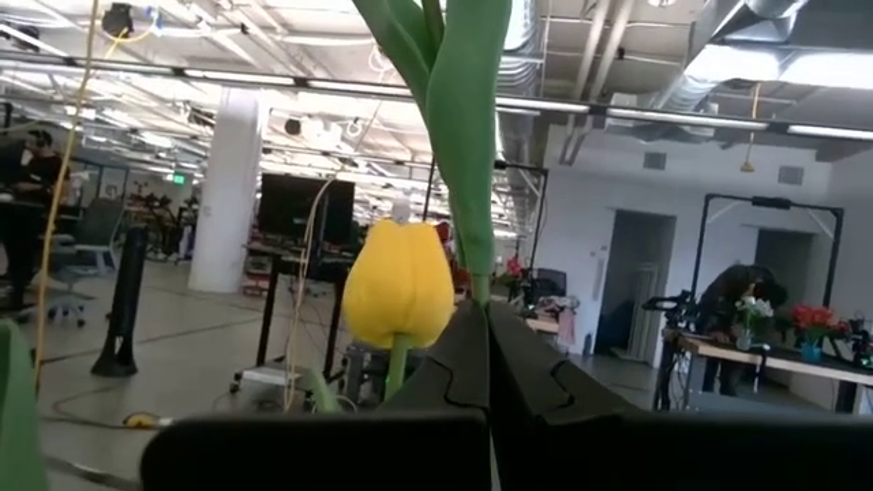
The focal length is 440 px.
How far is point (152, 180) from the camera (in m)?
4.731
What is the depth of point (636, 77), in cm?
372.0
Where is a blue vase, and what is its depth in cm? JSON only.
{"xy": [810, 352], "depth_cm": 252.0}
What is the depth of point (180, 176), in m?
4.787
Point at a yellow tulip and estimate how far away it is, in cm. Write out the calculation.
Location: (398, 295)
Edge pixels: (395, 335), (407, 224)
Span in the image = sqrt((407 - 395)**2 + (335 - 224)**2) = 112 px
True span ~ 3.9 cm
Depth = focal length * true span / span in the image = 440 * 3.9 / 112 = 15.3 cm
